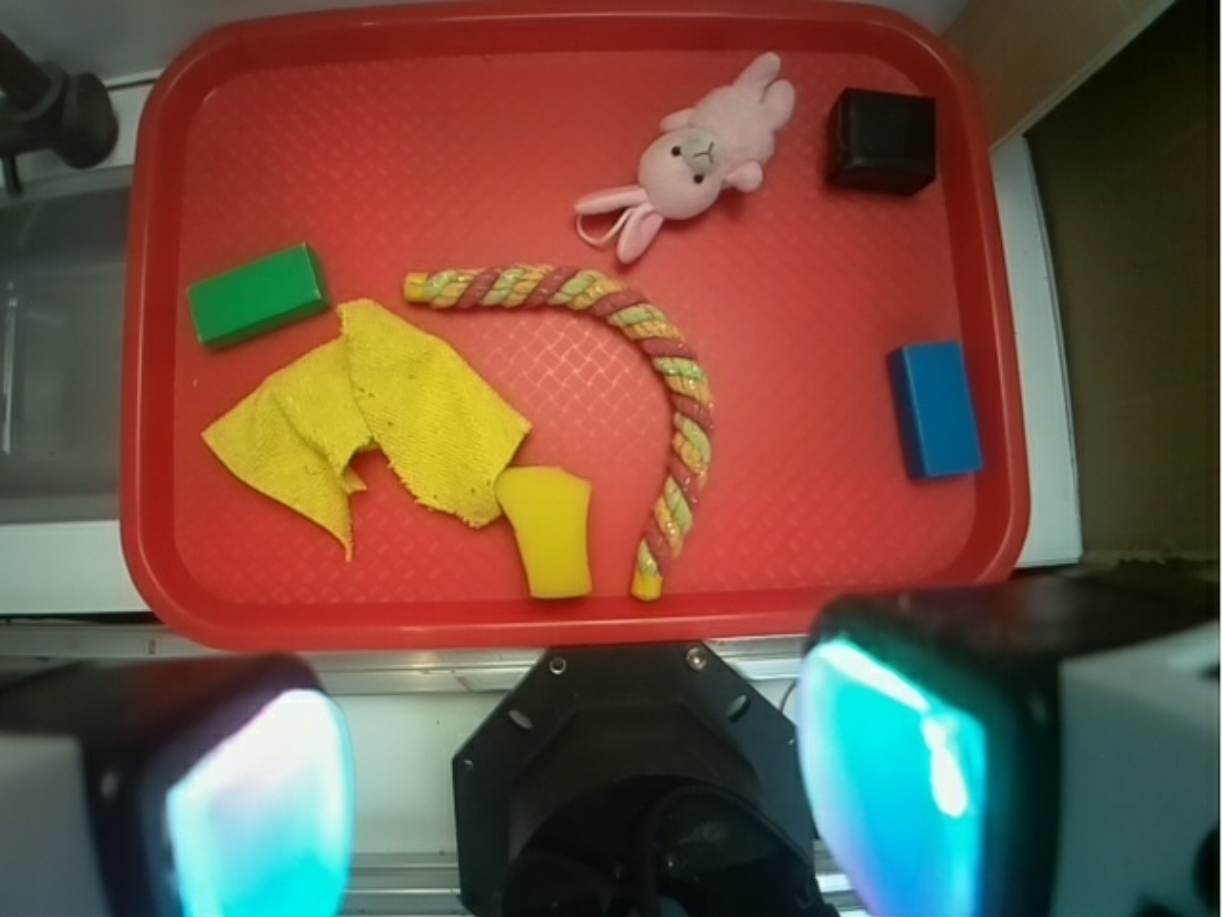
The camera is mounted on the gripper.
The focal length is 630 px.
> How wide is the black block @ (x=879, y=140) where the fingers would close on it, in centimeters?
About 5 cm, judging by the image.
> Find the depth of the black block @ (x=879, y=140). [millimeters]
276 mm from the camera.
